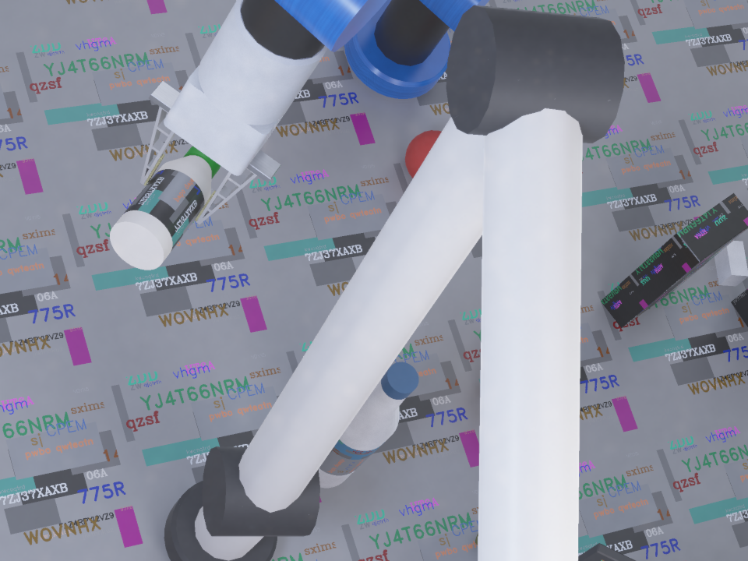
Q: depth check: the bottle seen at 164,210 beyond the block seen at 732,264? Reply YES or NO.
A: NO
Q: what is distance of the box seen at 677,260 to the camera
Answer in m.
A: It's roughly 1.97 metres from the lens.
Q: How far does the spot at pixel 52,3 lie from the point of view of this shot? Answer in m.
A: 2.02 metres from the camera.
